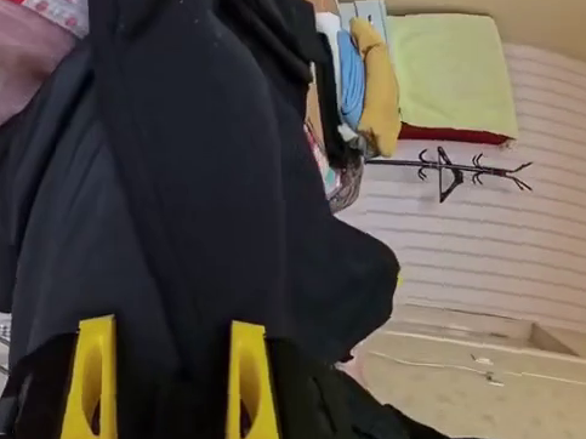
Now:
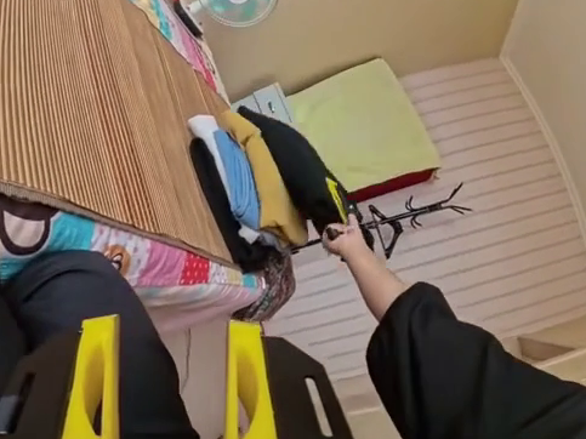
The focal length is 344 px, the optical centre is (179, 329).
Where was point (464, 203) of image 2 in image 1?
[526, 180]
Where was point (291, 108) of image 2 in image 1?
[390, 28]
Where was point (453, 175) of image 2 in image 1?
[525, 151]
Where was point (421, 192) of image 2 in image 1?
[491, 153]
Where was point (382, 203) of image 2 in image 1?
[451, 149]
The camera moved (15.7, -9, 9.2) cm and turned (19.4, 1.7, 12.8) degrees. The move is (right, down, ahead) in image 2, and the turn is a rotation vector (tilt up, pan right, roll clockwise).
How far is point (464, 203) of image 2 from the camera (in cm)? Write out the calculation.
In image 1: (526, 180)
Lens distortion: too large to triangulate
Estimated depth: about 210.5 cm
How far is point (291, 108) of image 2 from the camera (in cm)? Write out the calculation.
In image 1: (390, 28)
Lens distortion: too large to triangulate
Estimated depth: about 236.8 cm
